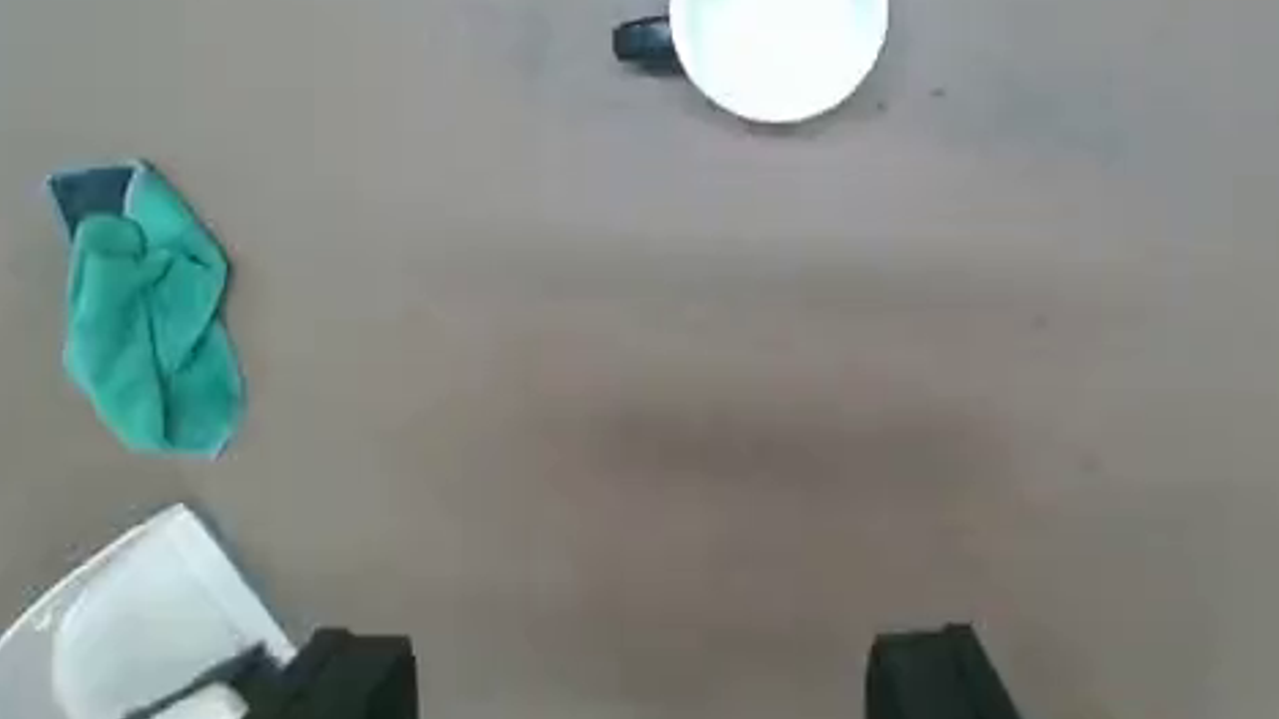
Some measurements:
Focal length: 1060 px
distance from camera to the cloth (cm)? 56.2
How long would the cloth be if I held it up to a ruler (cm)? 15.7
